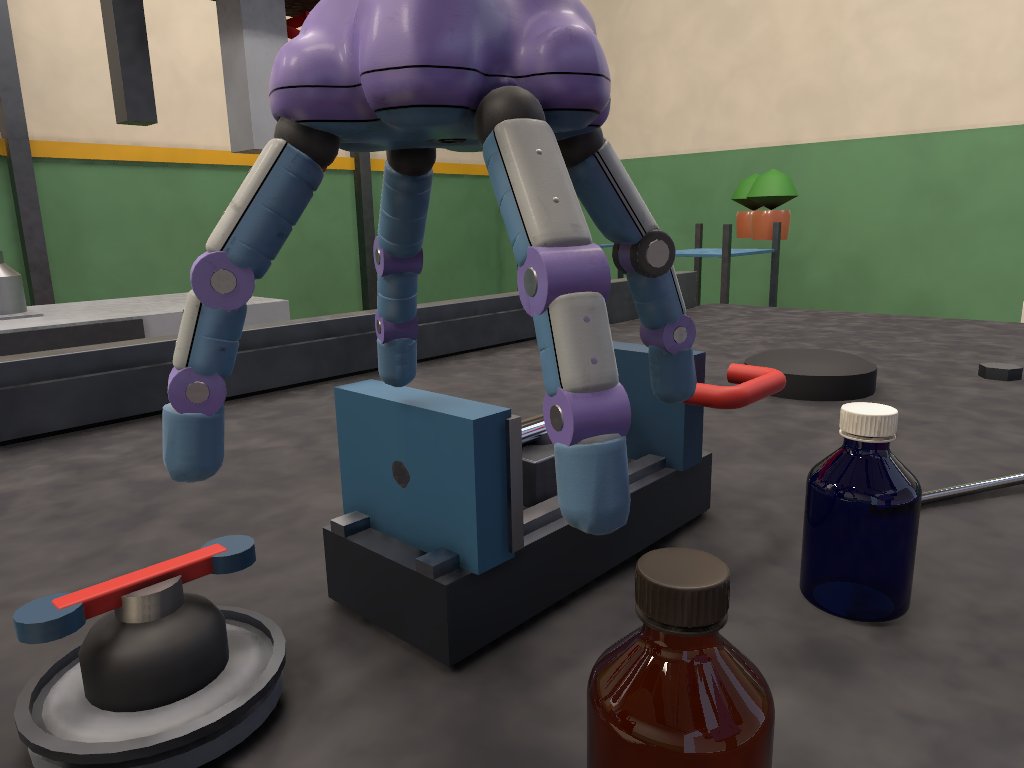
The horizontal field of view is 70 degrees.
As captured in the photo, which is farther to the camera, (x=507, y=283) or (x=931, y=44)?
(x=507, y=283)

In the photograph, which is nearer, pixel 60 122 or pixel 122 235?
pixel 60 122

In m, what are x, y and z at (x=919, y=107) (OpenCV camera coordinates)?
(2.470, -1.676, 4.418)

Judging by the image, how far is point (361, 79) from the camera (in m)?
0.235

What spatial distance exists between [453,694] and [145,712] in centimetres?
15.0

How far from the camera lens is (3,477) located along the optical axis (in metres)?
0.757

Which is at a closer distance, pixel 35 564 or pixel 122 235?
pixel 35 564

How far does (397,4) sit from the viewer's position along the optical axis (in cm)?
22.7

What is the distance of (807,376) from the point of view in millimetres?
986

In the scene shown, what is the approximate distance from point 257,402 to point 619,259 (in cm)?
82.9

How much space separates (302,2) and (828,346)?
9.454ft

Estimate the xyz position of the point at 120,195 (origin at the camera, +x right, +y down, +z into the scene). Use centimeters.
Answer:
(-240.6, -115.9, 448.1)

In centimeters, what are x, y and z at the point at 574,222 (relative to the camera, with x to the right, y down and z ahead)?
(1.9, -4.9, 22.0)

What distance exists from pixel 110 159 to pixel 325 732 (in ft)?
16.071

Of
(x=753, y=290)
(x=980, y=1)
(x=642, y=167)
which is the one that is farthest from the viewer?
(x=642, y=167)

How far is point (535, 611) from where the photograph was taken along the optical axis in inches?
18.11

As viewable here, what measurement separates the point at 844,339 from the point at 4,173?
445.7cm

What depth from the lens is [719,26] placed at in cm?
516.3

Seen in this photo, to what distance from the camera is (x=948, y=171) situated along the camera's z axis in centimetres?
436.6

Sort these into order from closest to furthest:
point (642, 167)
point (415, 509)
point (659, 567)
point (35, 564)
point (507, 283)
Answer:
point (659, 567) < point (415, 509) < point (35, 564) < point (642, 167) < point (507, 283)

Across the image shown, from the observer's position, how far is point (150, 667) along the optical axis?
344 mm

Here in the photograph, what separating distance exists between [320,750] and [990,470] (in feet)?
2.200

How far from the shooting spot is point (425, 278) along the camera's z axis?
634.5cm
